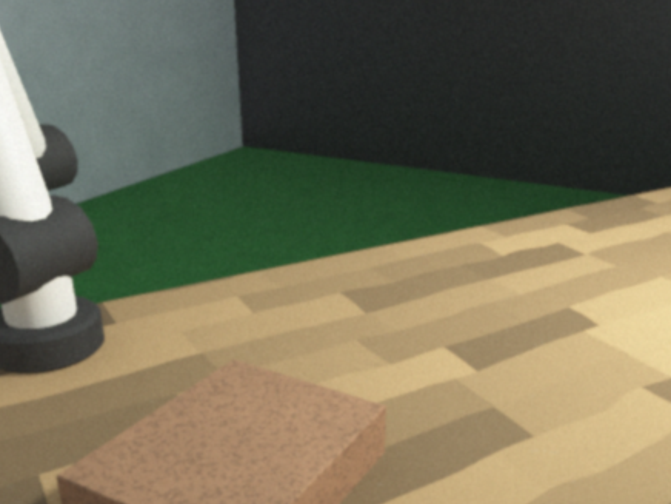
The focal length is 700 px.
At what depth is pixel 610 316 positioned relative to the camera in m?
0.721

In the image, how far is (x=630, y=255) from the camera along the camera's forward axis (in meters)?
0.896

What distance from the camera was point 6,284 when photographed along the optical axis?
0.599 m

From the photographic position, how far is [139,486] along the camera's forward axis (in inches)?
16.57

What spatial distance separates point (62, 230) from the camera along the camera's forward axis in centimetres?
62.2

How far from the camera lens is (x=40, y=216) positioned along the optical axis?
615 mm
